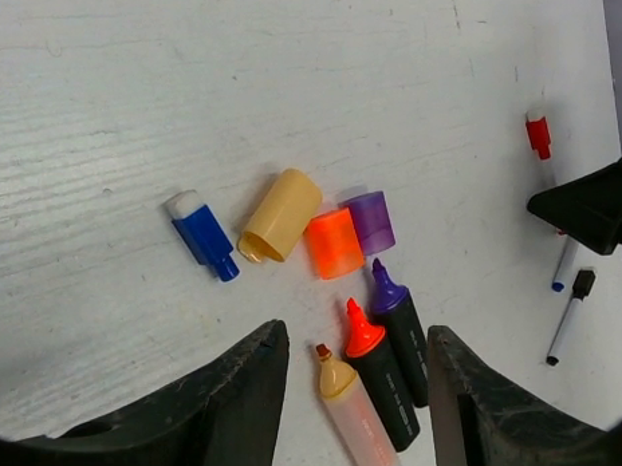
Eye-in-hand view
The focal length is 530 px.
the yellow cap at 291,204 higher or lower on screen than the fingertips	Higher
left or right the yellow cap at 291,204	Left
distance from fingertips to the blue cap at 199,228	9.8 cm
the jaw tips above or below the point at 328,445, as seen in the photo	Above
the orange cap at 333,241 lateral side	Left
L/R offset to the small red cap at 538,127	Right: 13.4 cm
